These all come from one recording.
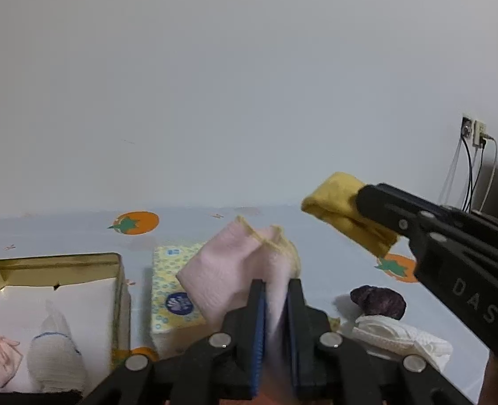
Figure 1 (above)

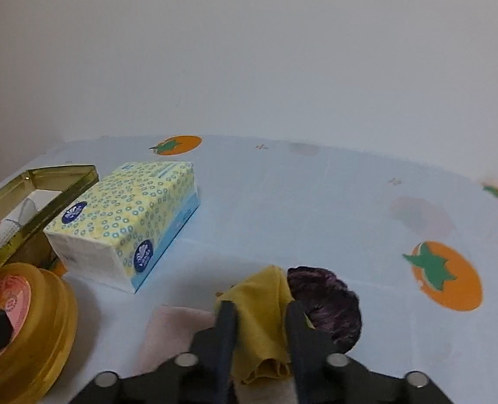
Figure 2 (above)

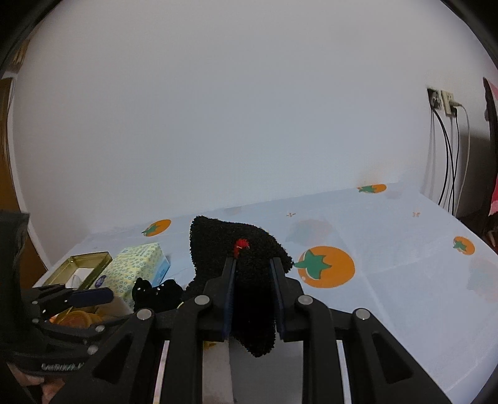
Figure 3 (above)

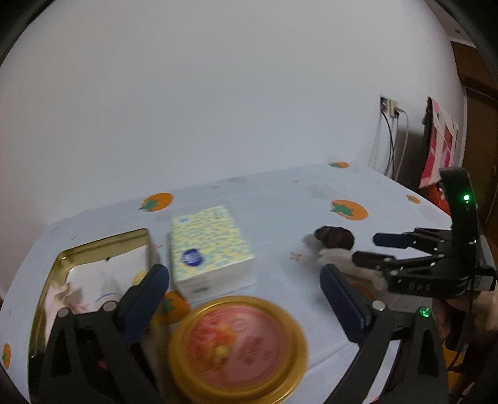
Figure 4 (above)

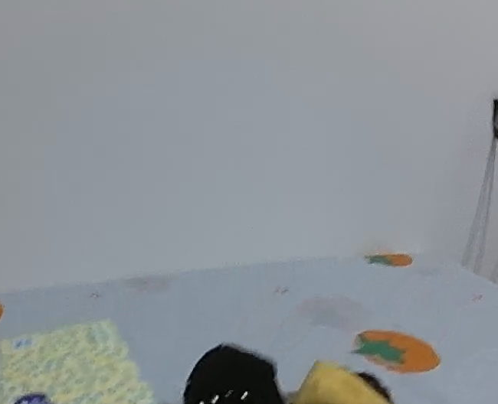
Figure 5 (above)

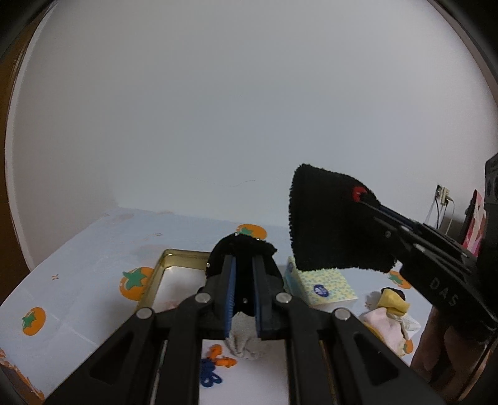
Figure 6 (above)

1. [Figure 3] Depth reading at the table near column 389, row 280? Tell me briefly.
Approximately 17.8 cm.
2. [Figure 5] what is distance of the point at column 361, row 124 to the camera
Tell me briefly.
67.0 cm or so.
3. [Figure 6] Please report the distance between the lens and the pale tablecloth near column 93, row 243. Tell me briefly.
About 32.2 cm.
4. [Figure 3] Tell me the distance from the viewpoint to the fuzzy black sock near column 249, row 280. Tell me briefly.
Around 10.2 cm.
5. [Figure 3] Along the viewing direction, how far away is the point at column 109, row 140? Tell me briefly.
About 41.9 cm.
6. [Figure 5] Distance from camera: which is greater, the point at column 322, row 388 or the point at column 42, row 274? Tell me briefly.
The point at column 42, row 274 is the farther one.
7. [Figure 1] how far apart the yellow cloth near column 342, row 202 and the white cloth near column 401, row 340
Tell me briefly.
12.9 cm or so.
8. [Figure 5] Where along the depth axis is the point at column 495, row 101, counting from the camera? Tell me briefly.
About 80.6 cm.
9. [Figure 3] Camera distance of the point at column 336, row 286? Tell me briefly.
19.9 cm.
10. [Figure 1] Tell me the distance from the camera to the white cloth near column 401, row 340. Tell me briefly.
Roughly 18.1 cm from the viewpoint.
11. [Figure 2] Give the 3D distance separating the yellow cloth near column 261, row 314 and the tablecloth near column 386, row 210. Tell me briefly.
20.7 cm
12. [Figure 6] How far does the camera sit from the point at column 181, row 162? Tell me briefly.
It's about 49.5 cm away.
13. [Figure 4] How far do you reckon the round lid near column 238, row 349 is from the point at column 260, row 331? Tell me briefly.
It comes to 2.2 cm.
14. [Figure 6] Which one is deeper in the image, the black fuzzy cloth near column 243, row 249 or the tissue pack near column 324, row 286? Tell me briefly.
The tissue pack is the farther one.
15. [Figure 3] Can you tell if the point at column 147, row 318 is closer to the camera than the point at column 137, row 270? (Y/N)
Y
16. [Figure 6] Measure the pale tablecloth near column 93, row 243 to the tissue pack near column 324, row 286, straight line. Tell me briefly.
About 45.7 cm, straight-line.
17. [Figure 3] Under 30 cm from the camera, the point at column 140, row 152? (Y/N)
N
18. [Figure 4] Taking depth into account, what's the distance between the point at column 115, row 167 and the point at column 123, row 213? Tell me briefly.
Straight line: 12.4 cm.
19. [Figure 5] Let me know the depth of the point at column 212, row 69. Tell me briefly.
Maybe 55.9 cm.
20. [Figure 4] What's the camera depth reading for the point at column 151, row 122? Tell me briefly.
I'd estimate 38.2 cm.
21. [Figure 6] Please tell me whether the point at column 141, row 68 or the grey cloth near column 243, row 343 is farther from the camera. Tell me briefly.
The point at column 141, row 68, it's more distant.
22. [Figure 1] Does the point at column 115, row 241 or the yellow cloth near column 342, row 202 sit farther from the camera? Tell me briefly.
That would be the point at column 115, row 241.
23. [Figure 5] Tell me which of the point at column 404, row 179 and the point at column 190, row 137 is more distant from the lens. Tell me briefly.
The point at column 404, row 179.
